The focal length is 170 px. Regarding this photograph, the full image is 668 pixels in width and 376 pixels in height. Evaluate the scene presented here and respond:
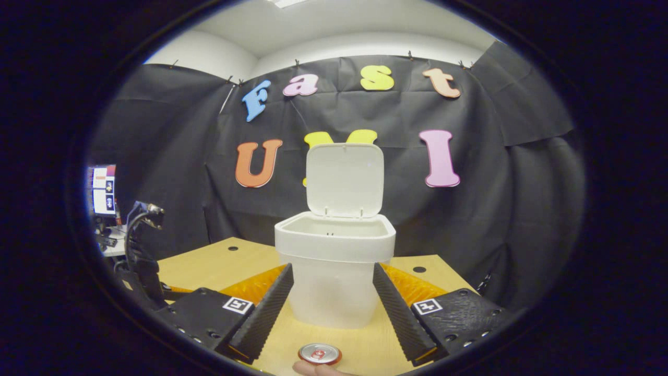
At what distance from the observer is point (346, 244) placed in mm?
223

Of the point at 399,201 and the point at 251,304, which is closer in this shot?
the point at 251,304

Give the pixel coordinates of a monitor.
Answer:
(103, 190)

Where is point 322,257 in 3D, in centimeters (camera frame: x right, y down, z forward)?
(-2.1, 10.5, 23.0)

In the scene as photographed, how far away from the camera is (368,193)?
1.272ft

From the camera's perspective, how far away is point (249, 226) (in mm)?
826

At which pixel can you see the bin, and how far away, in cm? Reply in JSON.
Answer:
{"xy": [334, 271], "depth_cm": 23.0}

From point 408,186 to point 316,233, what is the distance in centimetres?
44.5

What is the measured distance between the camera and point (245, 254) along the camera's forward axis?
0.661 m

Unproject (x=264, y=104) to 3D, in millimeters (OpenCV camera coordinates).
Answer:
(-460, -655, 858)

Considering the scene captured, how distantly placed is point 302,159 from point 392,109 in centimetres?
52.4

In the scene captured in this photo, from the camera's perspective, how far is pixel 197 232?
773 millimetres

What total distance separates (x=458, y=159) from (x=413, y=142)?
0.226 metres

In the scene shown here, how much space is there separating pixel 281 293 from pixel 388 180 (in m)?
0.646

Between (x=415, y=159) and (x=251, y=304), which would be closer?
(x=251, y=304)

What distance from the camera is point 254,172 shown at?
32.40 inches

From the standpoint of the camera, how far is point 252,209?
0.810 m

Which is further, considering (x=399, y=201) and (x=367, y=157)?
(x=399, y=201)

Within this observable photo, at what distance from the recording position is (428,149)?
623 mm
